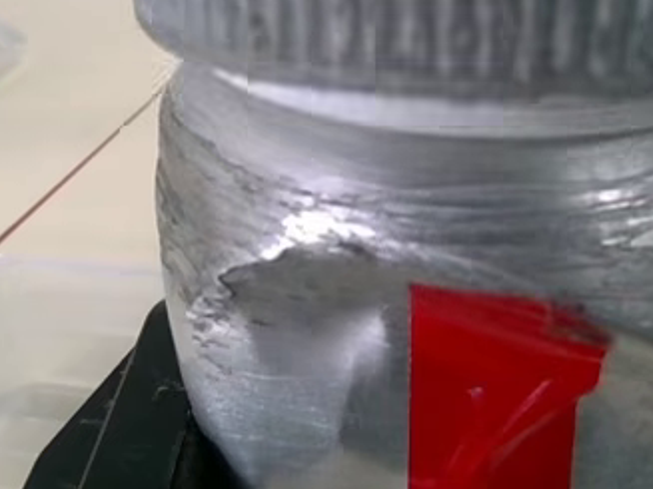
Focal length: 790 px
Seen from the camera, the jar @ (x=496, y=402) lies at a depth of 5.3 centimeters.
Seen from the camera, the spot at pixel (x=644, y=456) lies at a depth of 5.4 centimeters.
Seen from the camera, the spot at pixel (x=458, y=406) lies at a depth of 5.4 centimeters.
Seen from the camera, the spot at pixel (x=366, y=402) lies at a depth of 5.5 centimeters.
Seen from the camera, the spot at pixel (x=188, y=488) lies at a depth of 6.3 centimeters.
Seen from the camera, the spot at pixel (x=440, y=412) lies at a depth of 5.4 centimeters.
